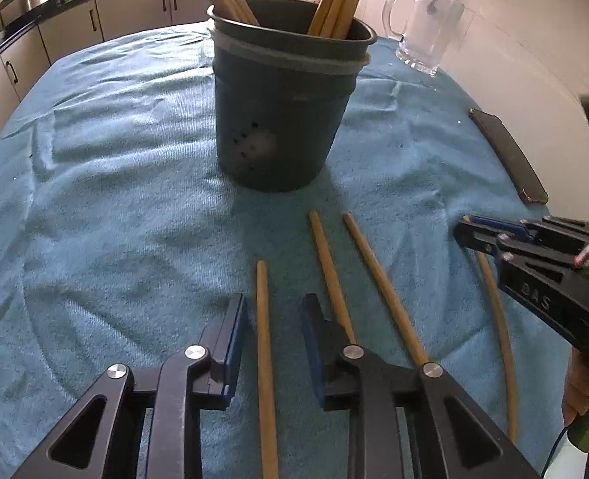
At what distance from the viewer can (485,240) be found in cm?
14.4

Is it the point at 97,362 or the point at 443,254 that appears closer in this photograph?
the point at 97,362

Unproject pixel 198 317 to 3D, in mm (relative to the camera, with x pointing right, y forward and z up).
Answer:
(-47, 121, -39)

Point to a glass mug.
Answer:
(426, 29)

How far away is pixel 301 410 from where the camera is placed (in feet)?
0.36

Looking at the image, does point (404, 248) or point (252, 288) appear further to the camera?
point (404, 248)

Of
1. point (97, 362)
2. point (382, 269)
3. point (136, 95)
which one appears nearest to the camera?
point (97, 362)

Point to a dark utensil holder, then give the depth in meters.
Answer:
(281, 119), 0.113 meters

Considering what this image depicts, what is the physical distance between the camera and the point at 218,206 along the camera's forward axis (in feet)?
0.50

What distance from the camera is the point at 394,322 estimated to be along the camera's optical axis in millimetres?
137

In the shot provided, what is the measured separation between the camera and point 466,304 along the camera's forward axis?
151mm

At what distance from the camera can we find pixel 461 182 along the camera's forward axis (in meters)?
0.21

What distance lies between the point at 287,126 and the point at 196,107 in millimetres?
124

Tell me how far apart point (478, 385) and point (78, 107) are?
16.54 inches

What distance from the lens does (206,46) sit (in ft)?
0.84

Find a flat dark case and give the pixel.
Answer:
(509, 158)

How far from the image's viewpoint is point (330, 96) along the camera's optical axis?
0.349ft

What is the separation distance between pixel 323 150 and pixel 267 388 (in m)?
0.13

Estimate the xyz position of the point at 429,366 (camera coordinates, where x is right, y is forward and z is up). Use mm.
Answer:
(44, 70, -41)

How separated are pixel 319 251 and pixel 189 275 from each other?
0.07 metres
